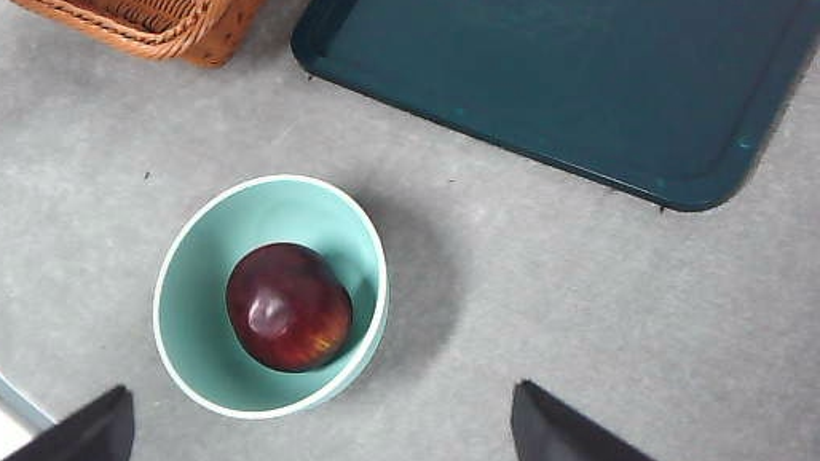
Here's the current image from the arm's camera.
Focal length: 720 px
[request] pointing at the dark teal tray at (565, 21): required horizontal and vertical move
I need it in cm. Format: JSON Use signs: + is left and down.
[reply] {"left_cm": -13.2, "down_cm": -3.8}
[request] How far should the hand move laterally to line up with the bowl at (185, 305) (cm)? Format: JSON Count left as positive.
[reply] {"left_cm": 7.3}
[request] Teleop check — nudging the hand 66 cm forward, would it still be short of the dark teal tray at (565, 21)? Format: JSON
[reply] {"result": false}
